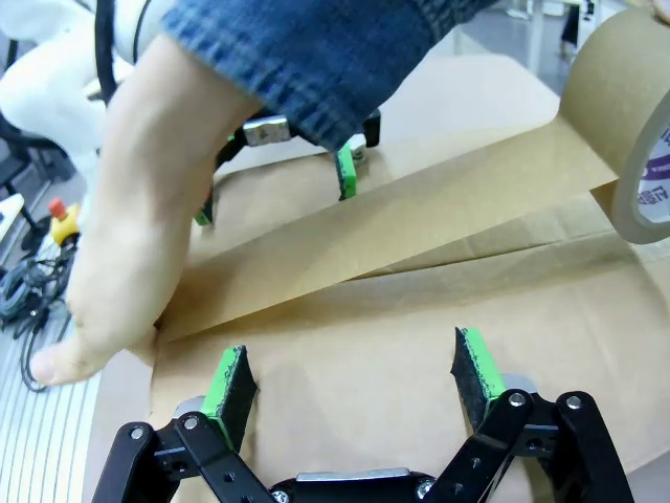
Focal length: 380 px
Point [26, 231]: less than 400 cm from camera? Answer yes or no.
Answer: Yes
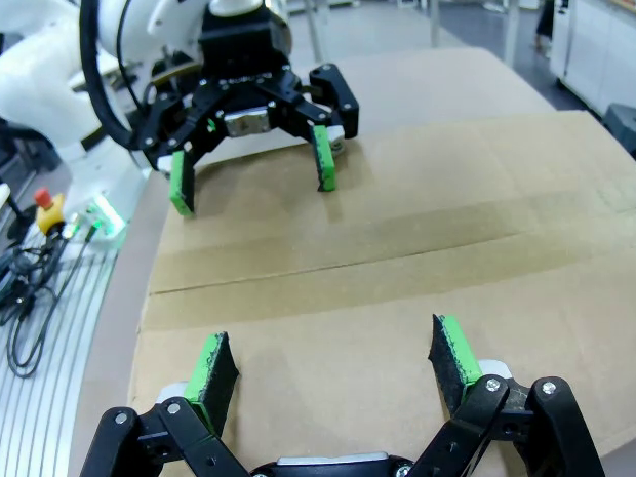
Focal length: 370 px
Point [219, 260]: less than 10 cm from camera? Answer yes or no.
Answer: No
